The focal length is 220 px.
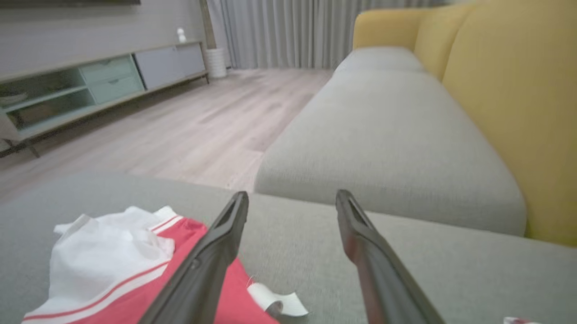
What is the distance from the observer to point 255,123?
162.5cm

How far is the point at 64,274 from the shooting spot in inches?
8.69

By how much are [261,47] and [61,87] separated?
2501 millimetres

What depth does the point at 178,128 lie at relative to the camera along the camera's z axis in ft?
5.34

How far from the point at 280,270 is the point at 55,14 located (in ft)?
8.41

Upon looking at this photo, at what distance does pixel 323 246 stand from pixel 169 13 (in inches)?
126.90

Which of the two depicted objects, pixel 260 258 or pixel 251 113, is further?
pixel 251 113

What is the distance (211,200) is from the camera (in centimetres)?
37.0

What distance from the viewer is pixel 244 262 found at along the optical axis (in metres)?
0.26

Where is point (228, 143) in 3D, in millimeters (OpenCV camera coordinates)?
(-372, -228, 1378)

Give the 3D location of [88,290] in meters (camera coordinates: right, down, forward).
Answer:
(-0.200, 0.110, 0.214)

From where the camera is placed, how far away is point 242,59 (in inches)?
136.88

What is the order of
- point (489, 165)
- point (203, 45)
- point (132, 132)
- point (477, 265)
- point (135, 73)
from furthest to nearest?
point (203, 45)
point (135, 73)
point (132, 132)
point (489, 165)
point (477, 265)

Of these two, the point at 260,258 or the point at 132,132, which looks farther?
the point at 132,132

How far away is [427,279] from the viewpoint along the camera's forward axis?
23.6cm

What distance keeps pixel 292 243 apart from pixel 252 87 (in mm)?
2504

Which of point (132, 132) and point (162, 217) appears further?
point (132, 132)

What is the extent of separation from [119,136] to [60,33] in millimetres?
969

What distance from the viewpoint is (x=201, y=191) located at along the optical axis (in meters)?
0.40

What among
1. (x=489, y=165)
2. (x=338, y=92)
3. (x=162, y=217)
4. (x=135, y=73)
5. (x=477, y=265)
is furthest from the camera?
(x=135, y=73)

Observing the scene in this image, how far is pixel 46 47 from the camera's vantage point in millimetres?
1539

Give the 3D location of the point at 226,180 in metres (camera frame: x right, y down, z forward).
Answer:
(-0.299, -0.001, 1.070)

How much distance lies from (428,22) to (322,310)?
217.0 centimetres
